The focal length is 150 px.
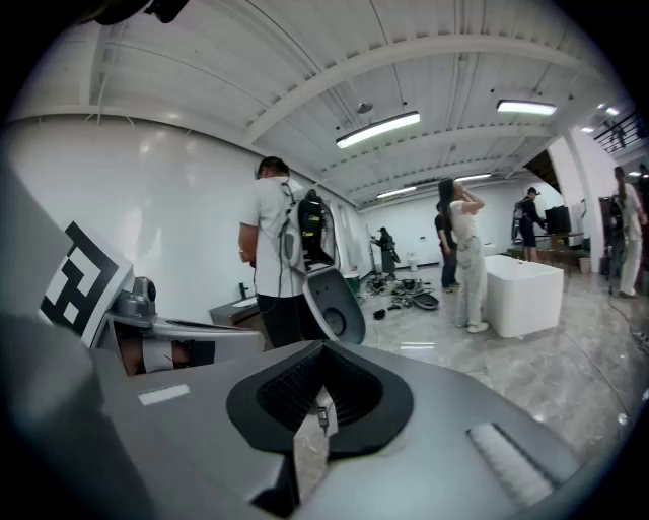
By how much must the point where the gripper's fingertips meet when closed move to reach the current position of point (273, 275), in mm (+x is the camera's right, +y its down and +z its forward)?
(-257, 15, 649)

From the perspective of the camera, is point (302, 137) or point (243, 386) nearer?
point (243, 386)

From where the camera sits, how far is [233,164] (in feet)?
4.83

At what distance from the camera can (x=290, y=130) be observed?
1636mm

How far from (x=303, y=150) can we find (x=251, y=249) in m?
2.16

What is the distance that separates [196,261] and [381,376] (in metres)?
1.60

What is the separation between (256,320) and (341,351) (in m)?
1.28

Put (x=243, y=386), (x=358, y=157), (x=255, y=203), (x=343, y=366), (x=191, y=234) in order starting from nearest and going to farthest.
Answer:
(x=243, y=386) → (x=343, y=366) → (x=255, y=203) → (x=191, y=234) → (x=358, y=157)

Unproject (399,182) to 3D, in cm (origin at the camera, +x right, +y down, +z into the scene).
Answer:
(180.2, -195.2, 328.6)

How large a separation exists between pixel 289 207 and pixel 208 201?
1144mm

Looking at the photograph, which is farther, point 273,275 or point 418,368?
point 273,275

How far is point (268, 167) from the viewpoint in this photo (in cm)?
82.4

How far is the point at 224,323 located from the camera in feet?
3.46

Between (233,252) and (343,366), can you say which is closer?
(343,366)

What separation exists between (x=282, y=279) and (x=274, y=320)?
0.23 meters

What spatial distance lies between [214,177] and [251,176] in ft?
1.65

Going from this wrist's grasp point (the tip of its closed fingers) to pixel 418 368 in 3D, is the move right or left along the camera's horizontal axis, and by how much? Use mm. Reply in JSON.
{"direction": "right", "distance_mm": 54}

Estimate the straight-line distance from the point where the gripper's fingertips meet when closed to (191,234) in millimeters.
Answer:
1592

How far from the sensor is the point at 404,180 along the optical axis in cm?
321.5

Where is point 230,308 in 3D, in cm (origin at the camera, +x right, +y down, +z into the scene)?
(-81.9, 39.8, 118.0)

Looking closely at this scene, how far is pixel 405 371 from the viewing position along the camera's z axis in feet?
0.20

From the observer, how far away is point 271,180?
2.435ft

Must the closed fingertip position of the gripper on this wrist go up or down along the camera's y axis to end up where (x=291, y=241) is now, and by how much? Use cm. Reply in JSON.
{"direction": "up", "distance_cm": 15.6}

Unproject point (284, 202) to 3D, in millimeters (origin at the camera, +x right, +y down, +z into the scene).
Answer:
(-208, -305, 740)

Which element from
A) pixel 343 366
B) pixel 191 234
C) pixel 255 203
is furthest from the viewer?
pixel 191 234

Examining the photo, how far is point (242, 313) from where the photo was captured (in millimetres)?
1077

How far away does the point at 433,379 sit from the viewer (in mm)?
50
